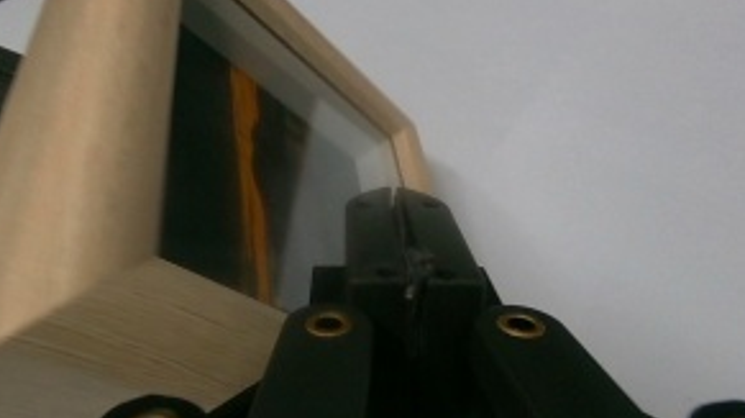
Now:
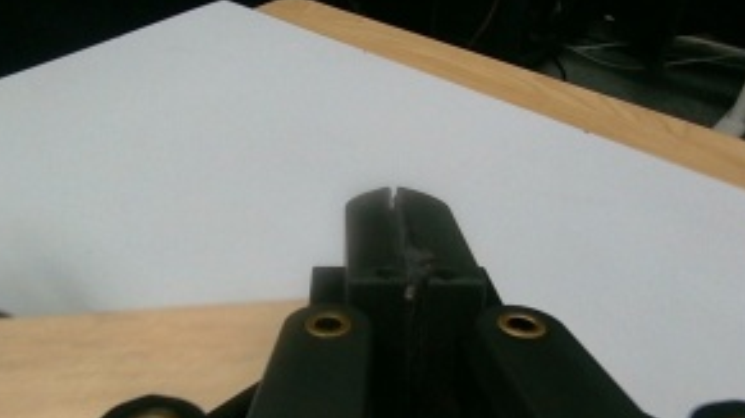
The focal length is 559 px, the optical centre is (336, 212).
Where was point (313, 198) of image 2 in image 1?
[404, 76]
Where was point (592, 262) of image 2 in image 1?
out of view
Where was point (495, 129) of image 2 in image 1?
out of view
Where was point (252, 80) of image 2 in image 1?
out of view
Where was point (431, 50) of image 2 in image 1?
out of view
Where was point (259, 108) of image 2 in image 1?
out of view
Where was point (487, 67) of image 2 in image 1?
out of view
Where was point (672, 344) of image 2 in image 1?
out of view
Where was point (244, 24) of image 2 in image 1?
out of view
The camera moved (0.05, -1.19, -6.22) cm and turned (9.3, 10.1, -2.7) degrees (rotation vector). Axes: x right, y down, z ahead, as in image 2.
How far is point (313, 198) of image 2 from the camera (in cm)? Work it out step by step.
In image 1: (404, 76)
Lens distortion: small
With the camera's turn undone = (404, 76) rotated by (-9.3, -10.1, 2.7) degrees = (308, 171)
Parallax in y = 171 - 198 = -27 px
Pixels from centre = 171 - 212 = -41 px
Depth = (focal length * move down - pixels from centre * move ahead) / parallax = (559 * (-1.19) - (-41) * (-6.22)) / (-27) = (-665.21 - 255.02) / (-27) = -920.23 / (-27) = 34.1 cm
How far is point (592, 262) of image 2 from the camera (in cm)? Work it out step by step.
In image 1: out of view, so can't triangulate
Estimated depth: about 28.4 cm
